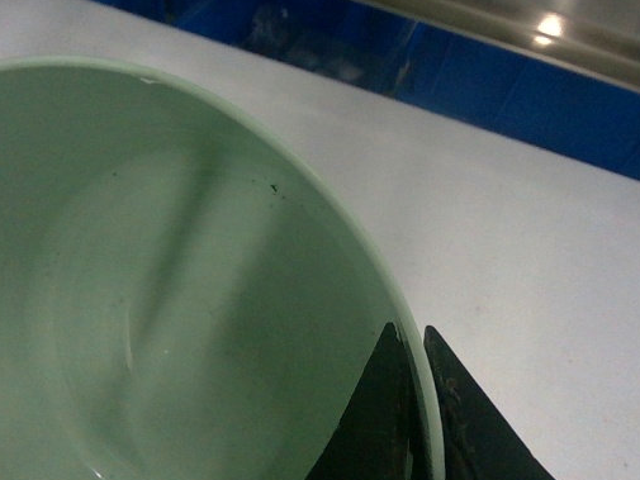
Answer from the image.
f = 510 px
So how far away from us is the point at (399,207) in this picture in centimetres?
36.3cm

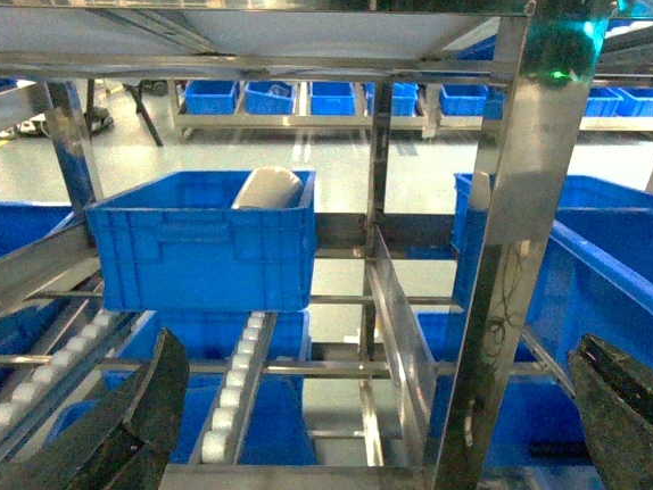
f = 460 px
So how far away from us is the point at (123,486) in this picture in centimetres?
7.4cm

